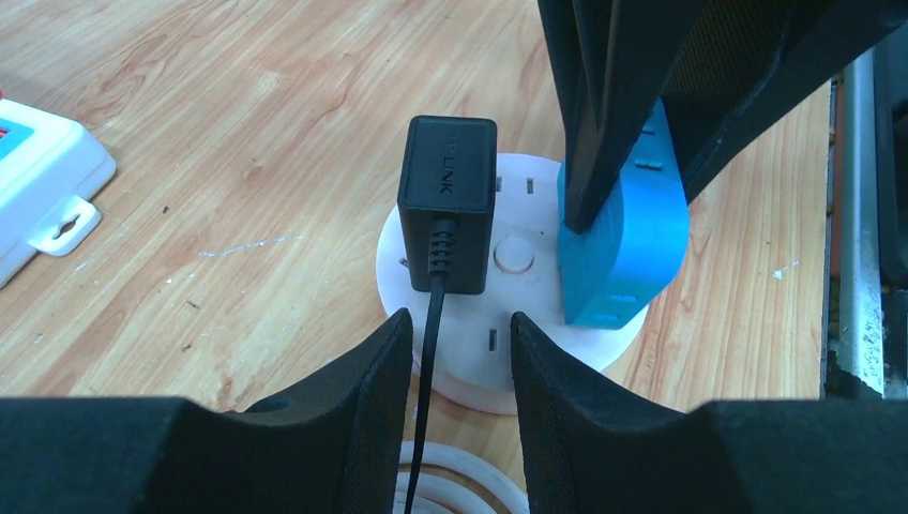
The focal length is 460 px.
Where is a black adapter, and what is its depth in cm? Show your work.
Location: (445, 192)
Edge pixels: (397, 200), (492, 208)
Apparent span = sqrt((492 - 397)**2 + (208 - 200)**2) = 95 px
Actual span ~ 2.5 cm
Depth = focal length * actual span / apparent span = 460 * 2.5 / 95 = 12.1 cm
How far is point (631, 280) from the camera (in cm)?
11.2
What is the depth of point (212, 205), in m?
0.214
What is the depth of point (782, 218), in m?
0.215
